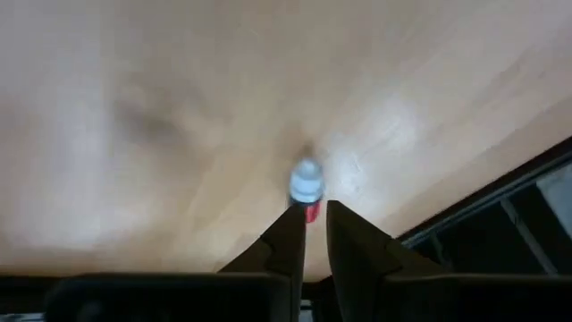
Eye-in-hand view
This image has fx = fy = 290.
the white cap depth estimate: 14.9 cm
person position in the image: no person visible
